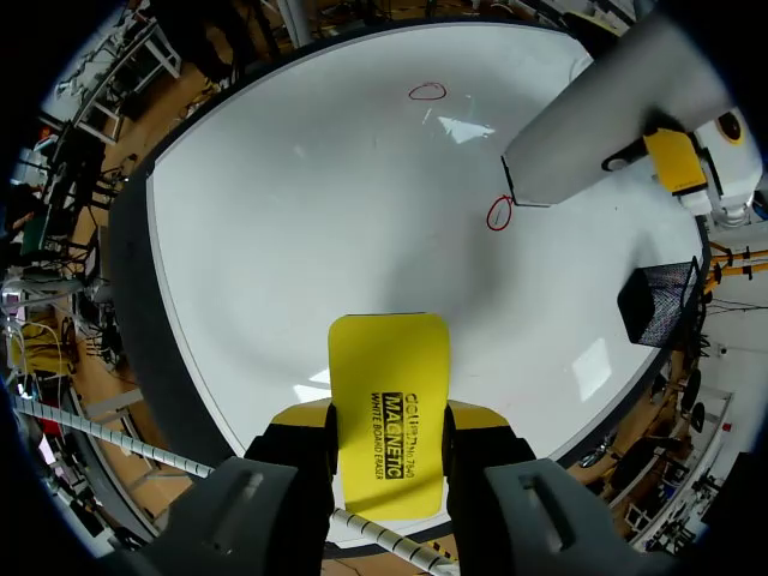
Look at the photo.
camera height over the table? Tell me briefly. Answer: The lens's height over the table is 0.202 metres.
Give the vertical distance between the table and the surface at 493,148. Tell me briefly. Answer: The surface at 493,148 is 0.000 metres above the table.
